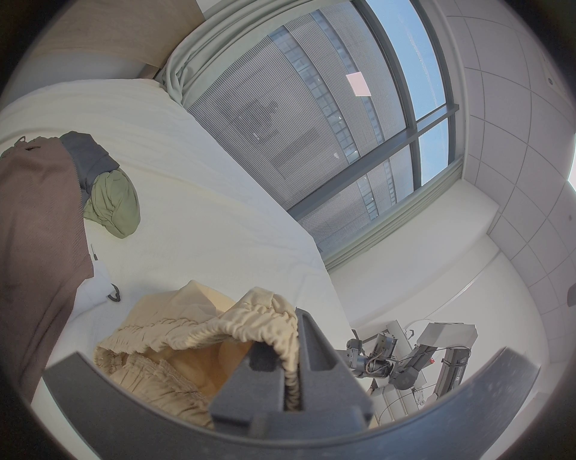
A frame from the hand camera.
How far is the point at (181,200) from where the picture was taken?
Around 0.37 m.
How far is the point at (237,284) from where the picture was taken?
Around 0.39 m.
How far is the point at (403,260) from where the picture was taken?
Around 1.76 m.
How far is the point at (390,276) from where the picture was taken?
Around 1.78 m.
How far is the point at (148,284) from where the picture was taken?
Around 0.20 m.
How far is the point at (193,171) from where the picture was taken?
Around 0.49 m.
